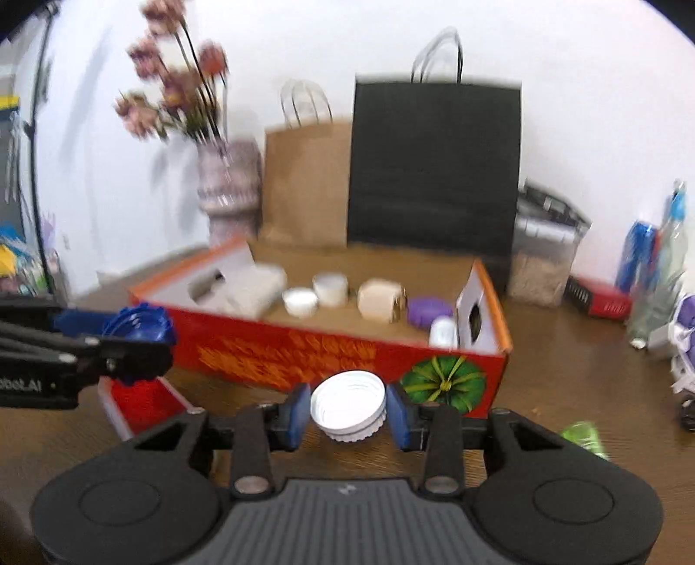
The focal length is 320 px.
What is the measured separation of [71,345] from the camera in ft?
0.305

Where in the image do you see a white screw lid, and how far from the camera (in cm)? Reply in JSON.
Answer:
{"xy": [349, 407], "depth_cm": 13.1}

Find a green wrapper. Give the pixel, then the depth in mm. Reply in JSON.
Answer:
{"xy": [582, 435], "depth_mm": 166}

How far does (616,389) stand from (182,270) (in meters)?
0.490

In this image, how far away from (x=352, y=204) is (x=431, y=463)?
460mm

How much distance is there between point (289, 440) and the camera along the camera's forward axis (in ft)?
0.298

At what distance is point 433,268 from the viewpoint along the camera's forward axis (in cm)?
39.8

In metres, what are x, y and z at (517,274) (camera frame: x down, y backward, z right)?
(-0.059, -0.433, 0.250)

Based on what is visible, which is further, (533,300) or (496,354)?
(533,300)

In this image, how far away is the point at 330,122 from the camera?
0.484 metres

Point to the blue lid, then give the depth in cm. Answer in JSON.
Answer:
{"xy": [139, 326], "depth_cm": 16.6}

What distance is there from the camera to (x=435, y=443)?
0.074m

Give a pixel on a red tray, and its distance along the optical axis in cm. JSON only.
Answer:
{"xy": [143, 402], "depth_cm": 19.1}

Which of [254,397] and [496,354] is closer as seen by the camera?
[496,354]

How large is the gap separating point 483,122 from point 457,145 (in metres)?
0.052

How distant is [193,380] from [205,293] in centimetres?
13.5

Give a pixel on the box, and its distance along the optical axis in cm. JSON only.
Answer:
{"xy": [304, 352], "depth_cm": 22.2}

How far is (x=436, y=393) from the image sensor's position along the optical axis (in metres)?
0.209

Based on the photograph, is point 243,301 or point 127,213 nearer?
point 243,301

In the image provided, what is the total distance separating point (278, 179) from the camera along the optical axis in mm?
566

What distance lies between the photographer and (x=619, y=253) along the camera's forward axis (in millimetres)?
426

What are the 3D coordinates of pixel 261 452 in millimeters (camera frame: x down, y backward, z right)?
(32, -68, -21)
